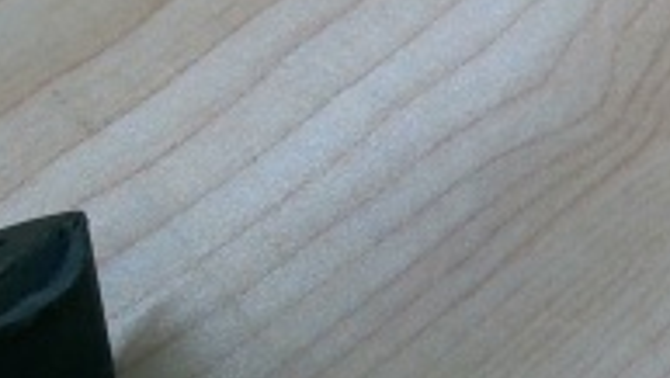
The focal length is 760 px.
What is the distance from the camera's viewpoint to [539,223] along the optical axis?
0.10 meters

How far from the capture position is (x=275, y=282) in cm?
10.1

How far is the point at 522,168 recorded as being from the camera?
0.344 feet

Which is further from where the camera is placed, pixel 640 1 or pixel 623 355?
pixel 640 1

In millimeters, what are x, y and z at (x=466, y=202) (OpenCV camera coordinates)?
(18, 2, 103)

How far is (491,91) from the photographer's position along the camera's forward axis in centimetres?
11.1

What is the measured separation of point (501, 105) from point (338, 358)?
44mm

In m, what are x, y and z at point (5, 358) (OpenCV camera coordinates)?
(-0.029, 0.015, 0.070)

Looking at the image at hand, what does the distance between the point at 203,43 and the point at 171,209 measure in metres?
0.03

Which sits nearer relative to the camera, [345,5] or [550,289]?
[550,289]

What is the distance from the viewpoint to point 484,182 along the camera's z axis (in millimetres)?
104

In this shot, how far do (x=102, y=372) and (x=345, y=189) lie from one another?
3.9 cm

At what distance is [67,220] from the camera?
0.09 m

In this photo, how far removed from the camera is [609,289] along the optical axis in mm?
95

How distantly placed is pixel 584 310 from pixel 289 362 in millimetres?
39

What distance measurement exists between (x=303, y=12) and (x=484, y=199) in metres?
0.04

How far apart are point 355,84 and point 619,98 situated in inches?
1.53

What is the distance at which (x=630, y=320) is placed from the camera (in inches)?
3.67

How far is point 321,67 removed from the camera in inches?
4.55

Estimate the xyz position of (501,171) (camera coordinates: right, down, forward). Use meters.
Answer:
(0.024, -0.002, 0.105)
